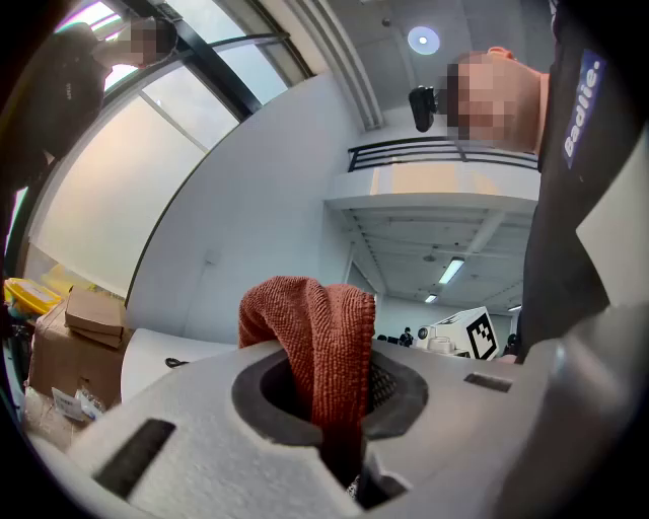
pixel (213, 180) distance from lens (centimeters): 76
pixel (323, 310) depth value (centimeters): 8
further back: pixel (269, 214) or the cloth at pixel (319, 336): pixel (269, 214)
